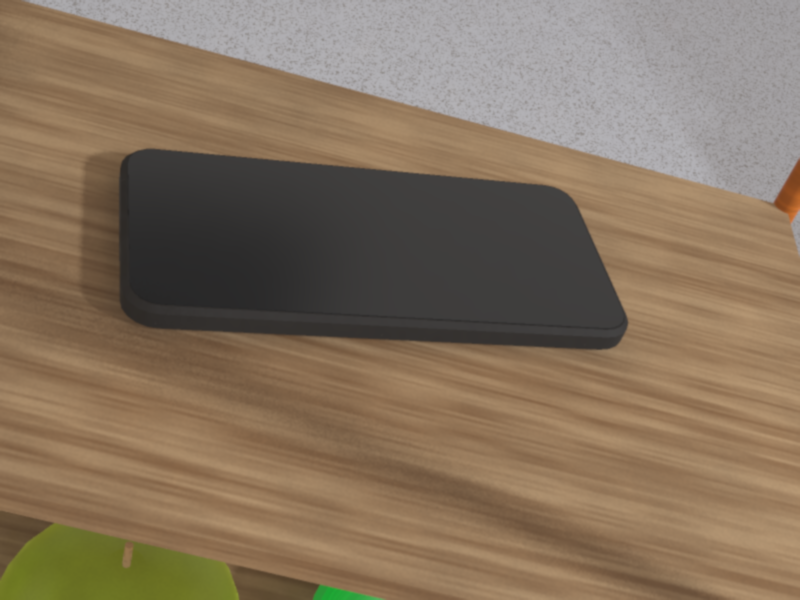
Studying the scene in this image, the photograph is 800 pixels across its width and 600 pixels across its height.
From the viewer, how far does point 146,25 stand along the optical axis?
75.43 inches

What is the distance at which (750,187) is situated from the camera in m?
2.009

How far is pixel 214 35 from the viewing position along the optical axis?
1945mm

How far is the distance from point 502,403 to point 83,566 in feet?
0.468

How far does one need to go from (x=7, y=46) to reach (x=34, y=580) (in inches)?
6.59

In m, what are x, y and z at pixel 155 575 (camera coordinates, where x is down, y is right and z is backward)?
(0.085, -0.075, -0.354)

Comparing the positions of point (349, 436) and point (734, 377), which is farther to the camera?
point (734, 377)

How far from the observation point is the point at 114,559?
0.354 metres

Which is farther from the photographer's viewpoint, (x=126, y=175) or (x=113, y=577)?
(x=113, y=577)

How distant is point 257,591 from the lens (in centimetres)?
44.5

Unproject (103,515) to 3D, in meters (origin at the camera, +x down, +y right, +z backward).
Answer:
(0.046, -0.064, -0.249)

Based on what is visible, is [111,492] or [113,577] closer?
[111,492]

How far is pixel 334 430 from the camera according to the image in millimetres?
282

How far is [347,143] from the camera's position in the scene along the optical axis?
37.4 cm

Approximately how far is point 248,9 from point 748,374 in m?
1.820

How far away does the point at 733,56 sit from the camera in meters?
2.380
